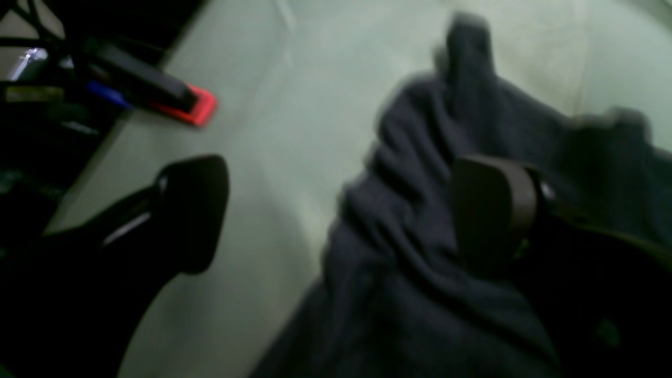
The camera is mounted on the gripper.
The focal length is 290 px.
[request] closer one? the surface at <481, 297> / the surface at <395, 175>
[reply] The surface at <481, 297>.
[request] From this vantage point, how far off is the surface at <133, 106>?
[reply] Approximately 10.3 inches.
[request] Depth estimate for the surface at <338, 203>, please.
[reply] Approximately 8.6 inches.
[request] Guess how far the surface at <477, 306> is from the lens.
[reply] Approximately 7.4 inches.
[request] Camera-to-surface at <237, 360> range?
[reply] Approximately 7.3 inches.
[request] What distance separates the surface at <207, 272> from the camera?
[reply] Approximately 8.1 inches.
